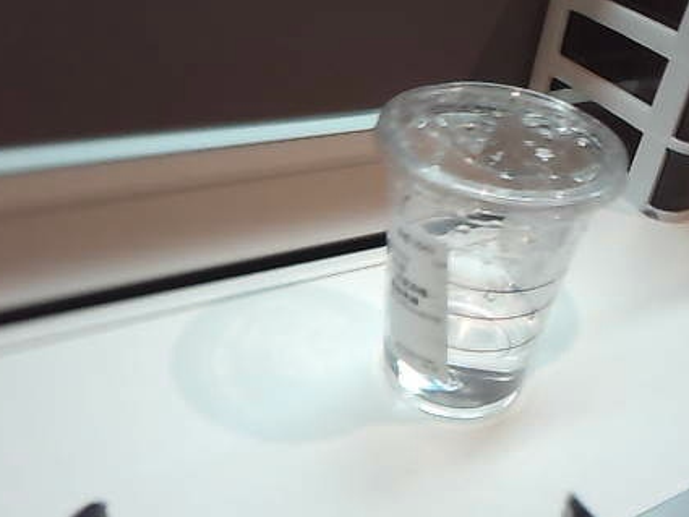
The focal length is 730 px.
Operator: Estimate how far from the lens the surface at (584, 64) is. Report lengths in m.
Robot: It's 0.501 m away.
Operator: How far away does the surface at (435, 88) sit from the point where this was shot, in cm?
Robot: 28.5 cm, roughly.
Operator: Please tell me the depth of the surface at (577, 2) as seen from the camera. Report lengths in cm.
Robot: About 49.4 cm.
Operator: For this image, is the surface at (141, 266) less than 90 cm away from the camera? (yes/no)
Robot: Yes
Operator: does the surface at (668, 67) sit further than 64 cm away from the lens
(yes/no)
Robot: No
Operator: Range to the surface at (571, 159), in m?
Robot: Roughly 0.258 m from the viewpoint.
